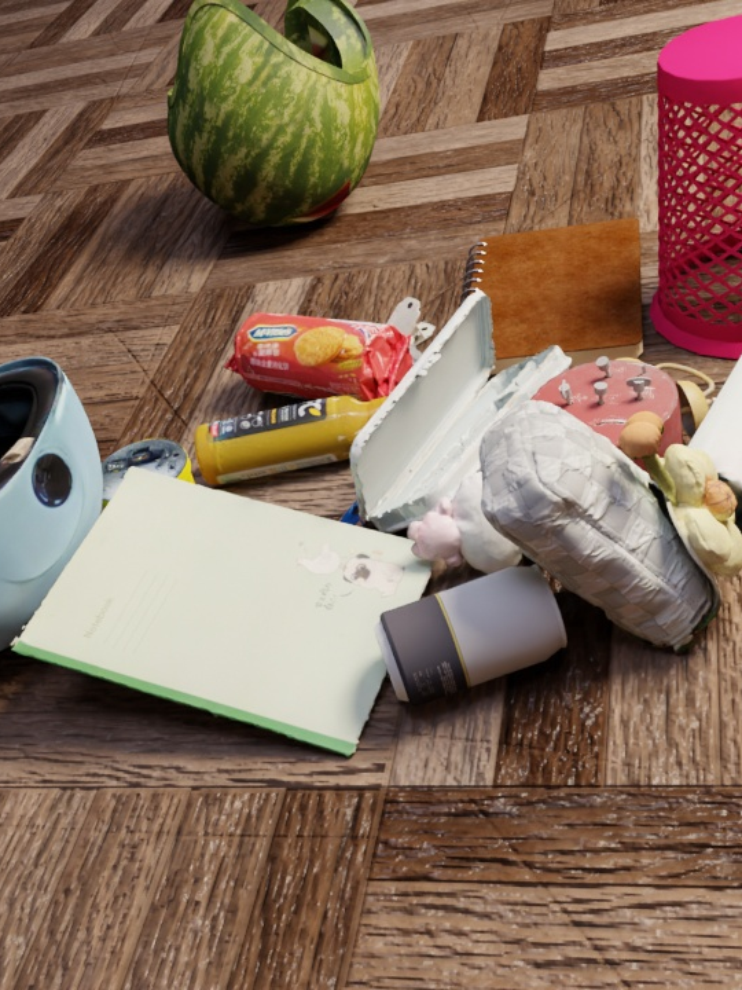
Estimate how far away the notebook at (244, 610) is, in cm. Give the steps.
Endpoints: (62, 570), (387, 672)
Physical size ~ 24.0 cm
Size in the image = sqrt((387 - 62)**2 + (672 - 570)**2) = 341 px
Focal length ~ 1260 px
Distance = focal length * physical size / size in the image = 1260 * 24.0 / 341 = 88.7 cm
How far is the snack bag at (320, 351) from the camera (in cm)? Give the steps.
Endpoints: (233, 351), (410, 367)
Physical size ~ 15.9 cm
Size in the image = sqrt((410 - 233)**2 + (367 - 351)**2) = 178 px
Distance = focal length * physical size / size in the image = 1260 * 15.9 / 178 = 112.6 cm
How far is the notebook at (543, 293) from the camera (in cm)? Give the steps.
Endpoints: (464, 291), (641, 291)
Physical size ~ 16.3 cm
Size in the image = 641 - 464 = 177 px
Distance = focal length * physical size / size in the image = 1260 * 16.3 / 177 = 116.0 cm
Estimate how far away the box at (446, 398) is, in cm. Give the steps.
Endpoints: (558, 346), (382, 531)
Physical size ~ 19.9 cm
Size in the image = sqrt((558 - 382)**2 + (531 - 346)**2) = 255 px
Distance = focal length * physical size / size in the image = 1260 * 19.9 / 255 = 98.3 cm
